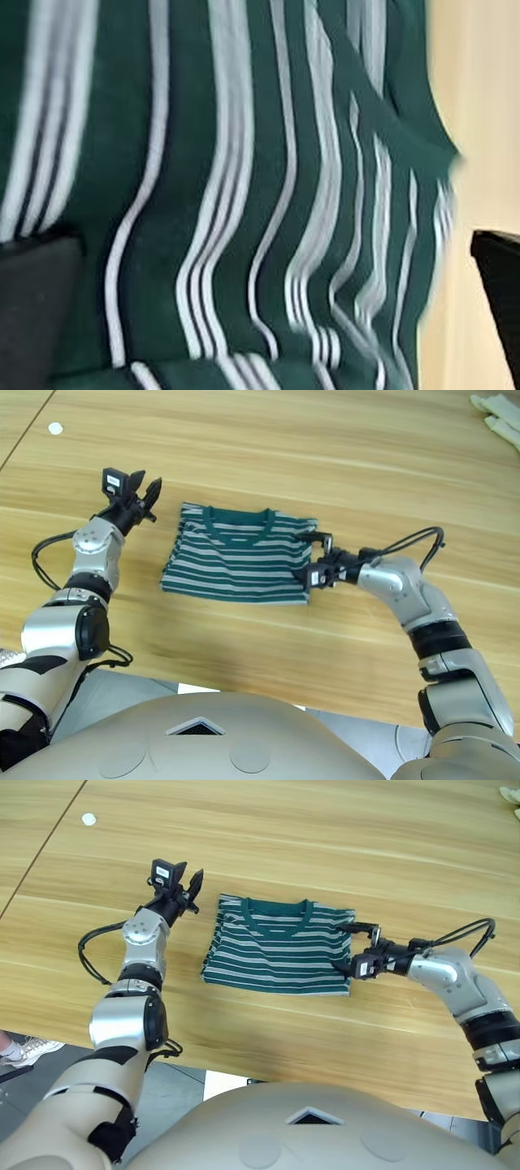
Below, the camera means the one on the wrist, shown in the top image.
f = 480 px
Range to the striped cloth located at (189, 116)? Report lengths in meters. 0.119
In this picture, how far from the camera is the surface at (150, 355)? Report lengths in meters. 0.105
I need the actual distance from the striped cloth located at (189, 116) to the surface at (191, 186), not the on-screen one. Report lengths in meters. 0.017
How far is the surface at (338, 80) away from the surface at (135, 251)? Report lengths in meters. 0.104
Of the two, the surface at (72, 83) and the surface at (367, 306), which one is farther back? surface at (367, 306)
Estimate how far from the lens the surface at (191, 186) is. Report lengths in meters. 0.119
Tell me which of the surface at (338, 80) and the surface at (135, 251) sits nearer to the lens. surface at (135, 251)
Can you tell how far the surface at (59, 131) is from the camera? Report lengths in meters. 0.099
